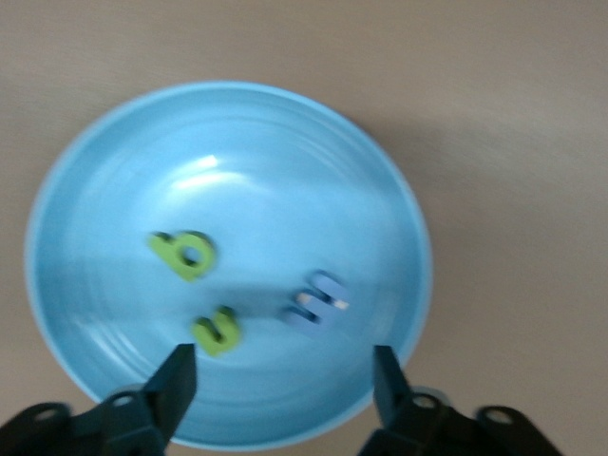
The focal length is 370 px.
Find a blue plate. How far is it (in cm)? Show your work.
Position in the image: (254, 166)
Edges: (51, 170), (408, 355)
Size in pixels = √((408 − 51)² + (355 − 170)²) = 402 px
Actual size ≈ 20.0 cm
Distance = focal length × actual size ÷ size in pixels = 370 × 20.0 ÷ 402 = 18.4 cm
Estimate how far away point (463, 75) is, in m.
0.192
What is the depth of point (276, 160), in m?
0.189
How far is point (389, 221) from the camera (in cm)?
19.4
